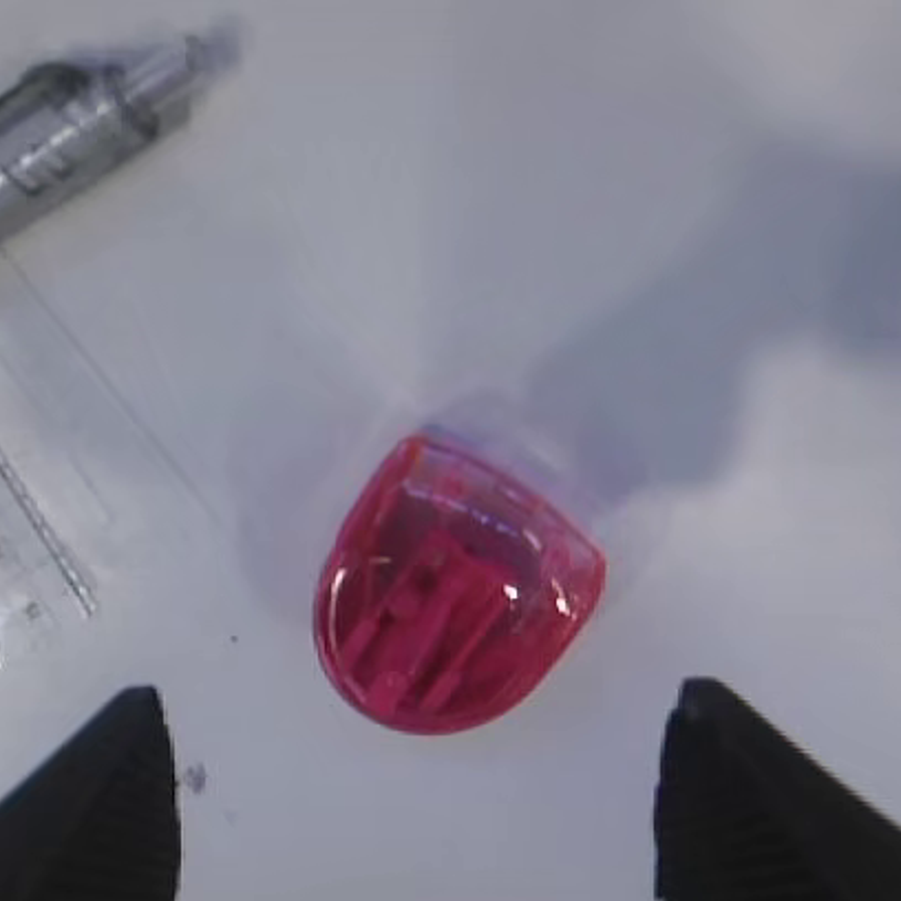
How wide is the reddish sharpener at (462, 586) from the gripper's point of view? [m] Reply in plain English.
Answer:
The physical width of the reddish sharpener at (462, 586) comes out to 0.036 m.
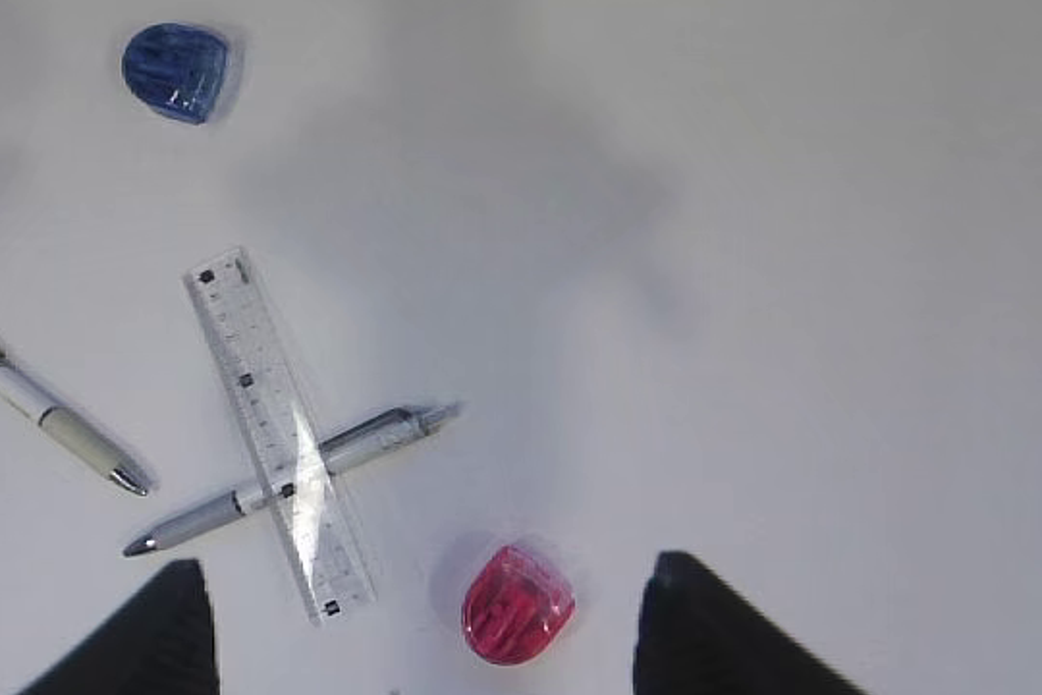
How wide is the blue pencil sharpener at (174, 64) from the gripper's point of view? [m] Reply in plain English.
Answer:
The physical width of the blue pencil sharpener at (174, 64) comes out to 0.042 m.
